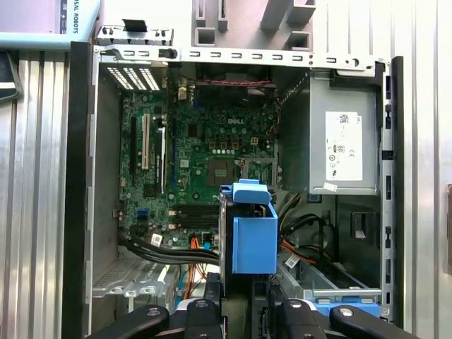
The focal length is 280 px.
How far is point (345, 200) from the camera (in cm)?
43.5
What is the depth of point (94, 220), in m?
0.333
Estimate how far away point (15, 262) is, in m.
0.441
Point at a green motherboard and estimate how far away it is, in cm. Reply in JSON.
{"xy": [184, 148], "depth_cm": 44.6}
